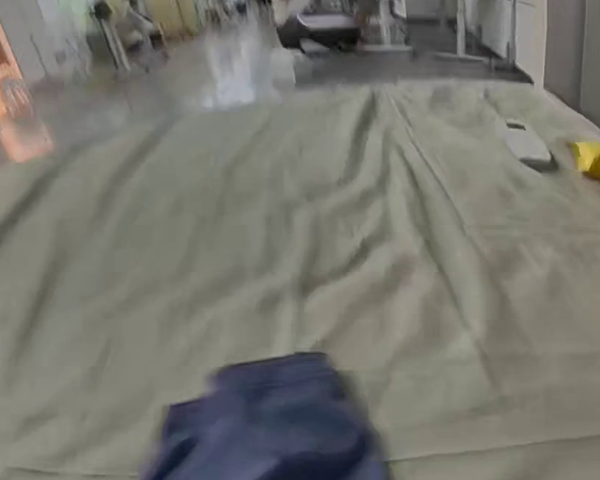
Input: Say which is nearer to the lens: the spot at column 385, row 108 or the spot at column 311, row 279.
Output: The spot at column 311, row 279.
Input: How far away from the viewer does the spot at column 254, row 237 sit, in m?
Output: 0.403 metres.
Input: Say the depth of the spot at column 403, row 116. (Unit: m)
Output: 0.620 metres.
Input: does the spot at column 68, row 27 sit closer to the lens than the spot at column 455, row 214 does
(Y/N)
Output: N.
